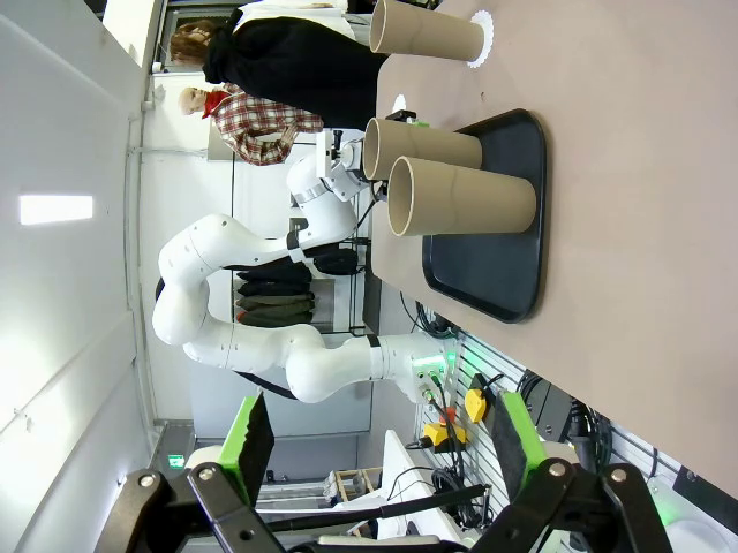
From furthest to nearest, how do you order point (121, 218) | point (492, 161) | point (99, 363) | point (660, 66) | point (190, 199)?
point (190, 199) → point (121, 218) → point (99, 363) → point (492, 161) → point (660, 66)

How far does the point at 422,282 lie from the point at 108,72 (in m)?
3.654

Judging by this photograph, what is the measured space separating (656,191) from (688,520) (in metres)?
0.376

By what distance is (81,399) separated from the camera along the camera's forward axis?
8.392 feet

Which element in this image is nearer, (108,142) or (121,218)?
(108,142)

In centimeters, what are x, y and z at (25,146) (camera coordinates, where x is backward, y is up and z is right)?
(-180.1, 85.0, -208.9)

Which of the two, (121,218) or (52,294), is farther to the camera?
(121,218)

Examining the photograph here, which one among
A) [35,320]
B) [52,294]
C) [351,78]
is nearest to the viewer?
[351,78]

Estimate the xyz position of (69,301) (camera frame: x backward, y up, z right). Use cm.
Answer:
(-251.5, -10.5, -221.5)

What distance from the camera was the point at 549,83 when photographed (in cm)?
40.9

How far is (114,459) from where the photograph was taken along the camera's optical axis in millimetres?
3051

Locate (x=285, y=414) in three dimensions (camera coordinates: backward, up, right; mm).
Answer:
(-4251, -1357, -908)

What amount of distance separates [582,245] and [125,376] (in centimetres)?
427.9

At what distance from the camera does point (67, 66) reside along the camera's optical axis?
208.6 cm

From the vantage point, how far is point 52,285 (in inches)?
88.60

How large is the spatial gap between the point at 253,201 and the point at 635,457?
4130 mm

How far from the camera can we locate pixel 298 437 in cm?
439.9

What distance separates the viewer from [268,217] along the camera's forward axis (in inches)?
163.54

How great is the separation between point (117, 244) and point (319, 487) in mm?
3223

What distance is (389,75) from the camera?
38.47 inches

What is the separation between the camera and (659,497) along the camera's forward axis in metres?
0.382

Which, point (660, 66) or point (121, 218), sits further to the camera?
point (121, 218)

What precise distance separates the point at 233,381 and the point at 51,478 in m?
2.240
